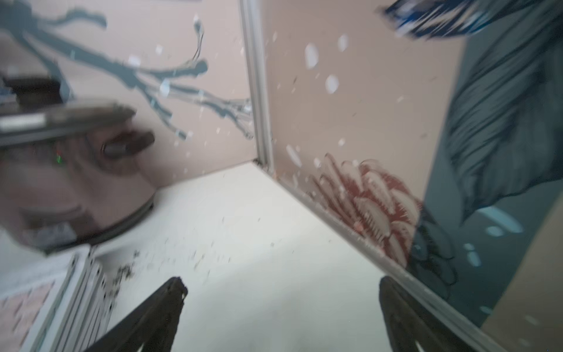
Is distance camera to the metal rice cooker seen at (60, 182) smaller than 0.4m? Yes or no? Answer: Yes.
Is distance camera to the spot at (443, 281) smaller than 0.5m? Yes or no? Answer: Yes.
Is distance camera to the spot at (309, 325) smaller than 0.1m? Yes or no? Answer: No.
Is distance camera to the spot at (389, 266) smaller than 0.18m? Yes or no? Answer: No.
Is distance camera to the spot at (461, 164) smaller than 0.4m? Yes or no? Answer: Yes.
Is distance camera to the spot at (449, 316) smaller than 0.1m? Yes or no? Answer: No.
